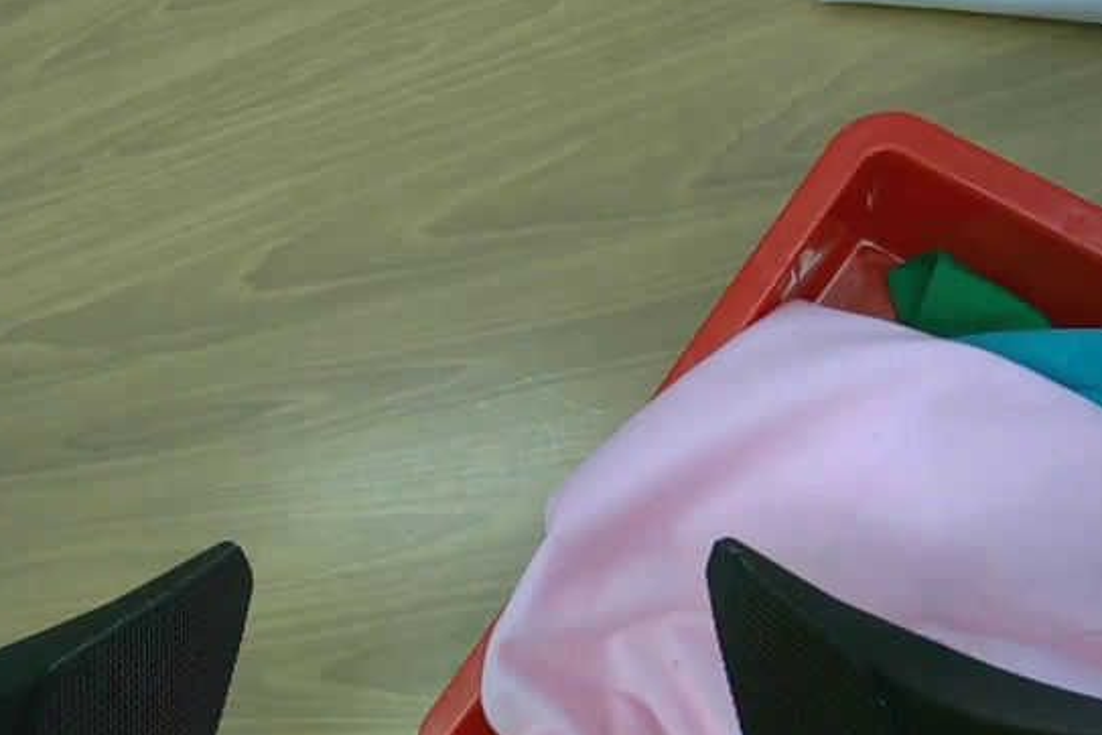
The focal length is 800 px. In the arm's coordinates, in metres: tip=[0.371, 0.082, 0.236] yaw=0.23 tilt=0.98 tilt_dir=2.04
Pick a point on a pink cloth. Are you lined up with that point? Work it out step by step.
Pink cloth: pixel (948, 490)
Going straight down, the gripper lands at: (610, 535)
Offset right in the picture ≈ 0.100 m
Offset up in the picture ≈ 0.013 m
Picture right, in the arm's axes = (cos(yaw), sin(yaw)) = (cos(0.23), sin(0.23)) = (0.974, 0.228)
Picture up, in the arm's axes = (-sin(yaw), cos(yaw)) = (-0.228, 0.974)
Move = offset right × picture right + offset up × picture up = 0.100 × (0.974, 0.228) + 0.013 × (-0.228, 0.974) = (0.094, 0.035) m
New position = tip + move = (0.371, 0.082) + (0.094, 0.035) = (0.465, 0.117) m
Distance to move = √(0.094² + 0.035²) = 0.100 m
Lined up (within 0.02 m)? 0.100 ≥ 0.02, so no
